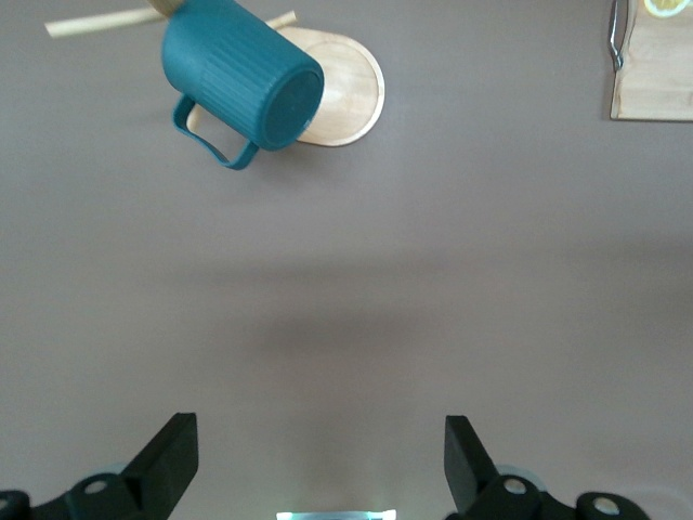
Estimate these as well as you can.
Please estimate the fingertips' distance from the cup at <238, 76>.
0.233 m.
